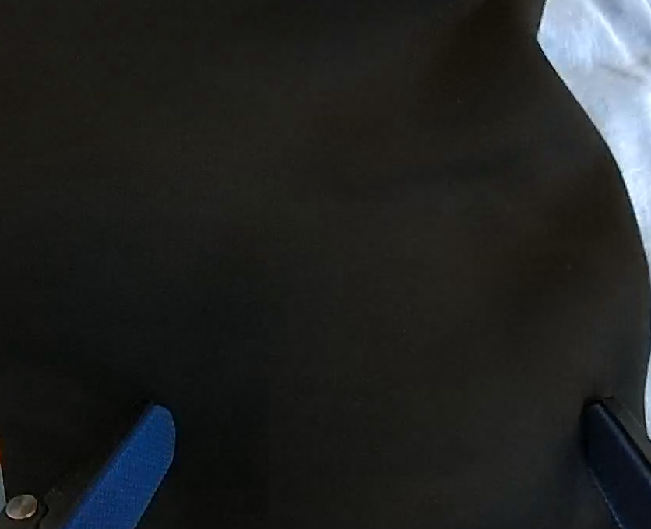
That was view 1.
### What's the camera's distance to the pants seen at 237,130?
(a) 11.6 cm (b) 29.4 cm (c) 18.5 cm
a

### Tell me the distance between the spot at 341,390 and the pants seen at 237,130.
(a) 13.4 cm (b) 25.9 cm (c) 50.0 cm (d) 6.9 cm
d

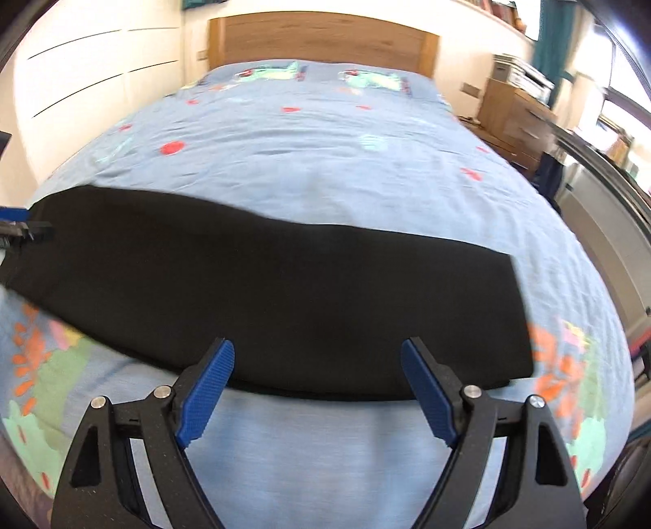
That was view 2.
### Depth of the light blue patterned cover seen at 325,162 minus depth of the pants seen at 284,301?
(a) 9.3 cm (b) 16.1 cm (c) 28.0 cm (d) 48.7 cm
b

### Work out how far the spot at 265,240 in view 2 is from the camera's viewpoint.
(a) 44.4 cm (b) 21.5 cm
b

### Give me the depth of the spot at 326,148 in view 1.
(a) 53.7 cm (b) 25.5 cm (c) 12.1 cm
c

